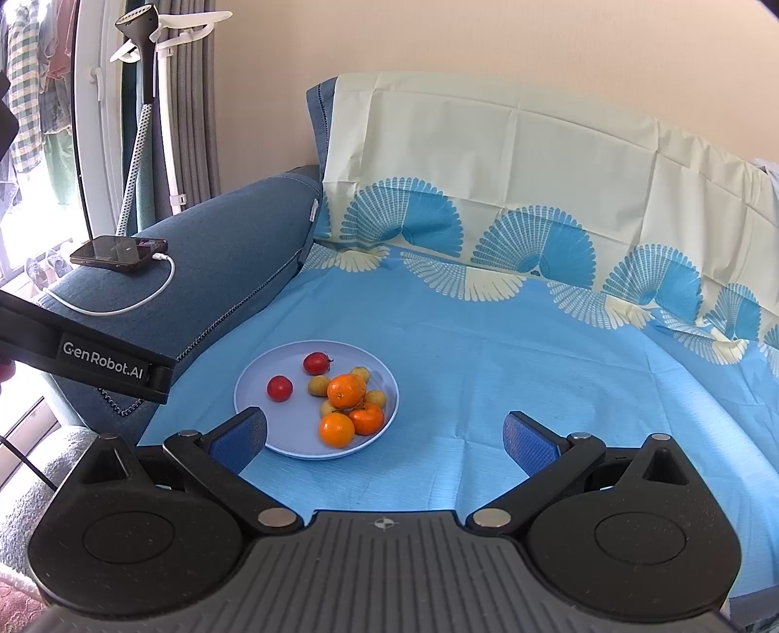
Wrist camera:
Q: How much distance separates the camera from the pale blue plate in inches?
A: About 15.8 inches
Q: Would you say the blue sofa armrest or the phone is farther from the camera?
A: The blue sofa armrest
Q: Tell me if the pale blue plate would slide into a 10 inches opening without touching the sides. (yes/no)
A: Yes
